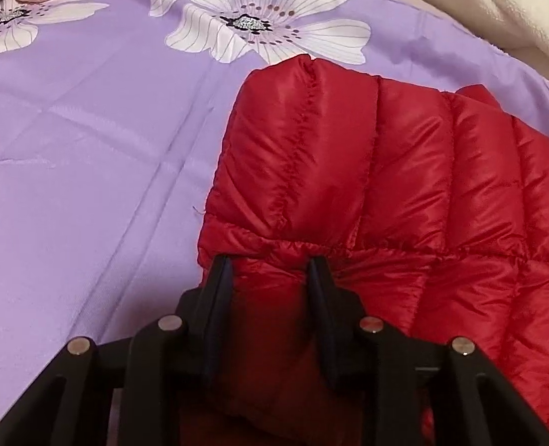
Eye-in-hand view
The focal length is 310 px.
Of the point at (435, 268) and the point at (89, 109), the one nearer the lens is the point at (435, 268).
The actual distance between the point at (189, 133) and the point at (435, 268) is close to 13.0 cm.
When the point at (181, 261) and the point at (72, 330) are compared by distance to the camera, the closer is the point at (72, 330).
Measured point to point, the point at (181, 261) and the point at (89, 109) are 10.8 cm apart.
